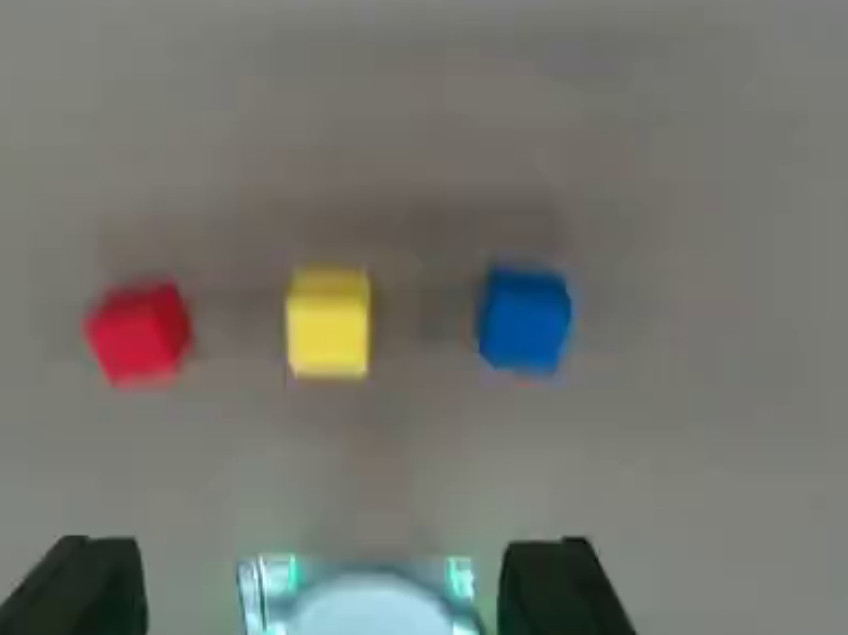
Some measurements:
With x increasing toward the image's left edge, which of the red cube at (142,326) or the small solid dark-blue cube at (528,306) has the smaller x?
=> the small solid dark-blue cube
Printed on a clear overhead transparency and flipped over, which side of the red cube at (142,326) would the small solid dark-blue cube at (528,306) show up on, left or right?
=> left
